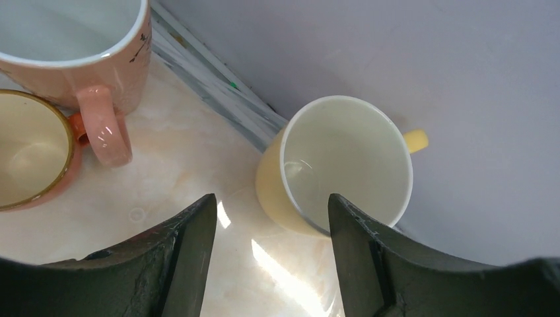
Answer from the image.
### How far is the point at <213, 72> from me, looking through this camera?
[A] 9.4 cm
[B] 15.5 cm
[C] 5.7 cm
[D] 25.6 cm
[D]

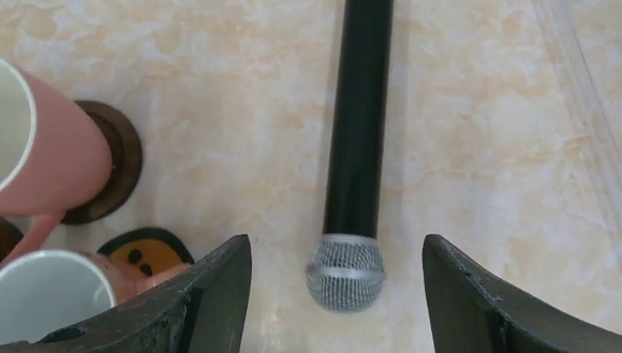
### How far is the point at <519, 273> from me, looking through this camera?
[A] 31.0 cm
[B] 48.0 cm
[A]

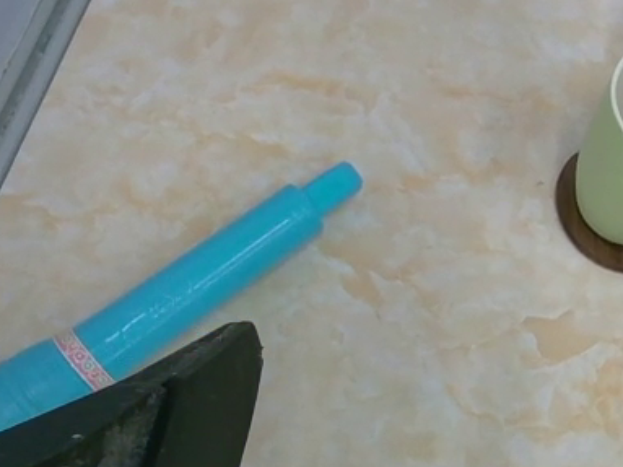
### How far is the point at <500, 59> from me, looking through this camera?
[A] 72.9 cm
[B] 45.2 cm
[B]

